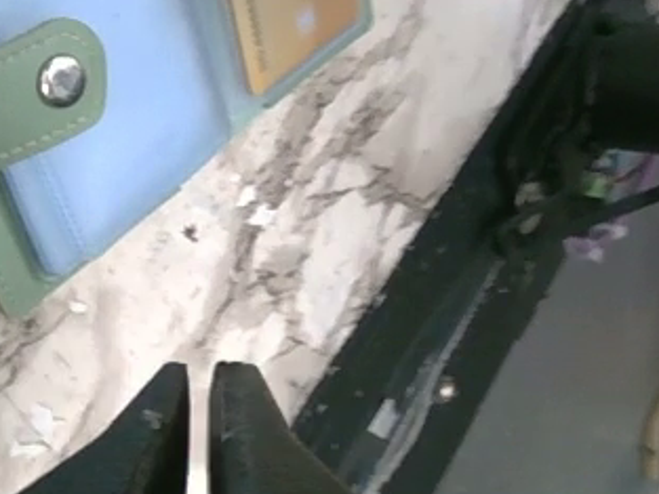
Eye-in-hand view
How far from the camera would you say point x=26, y=207 is? Report lengths in mm. Roughly is fine.
=> 184
Check whether point x=512, y=253 lies at a greater depth than point x=217, y=293. True or false?
=> True
Quick one: point x=123, y=274 or point x=455, y=66, which is farther out from the camera?
=> point x=455, y=66
Which is farther away in this picture, point x=645, y=131 or point x=146, y=427?
=> point x=645, y=131
Distance of point x=217, y=293 relative to point x=146, y=427? Report lengths in mm. Roughly is fine.
=> 155
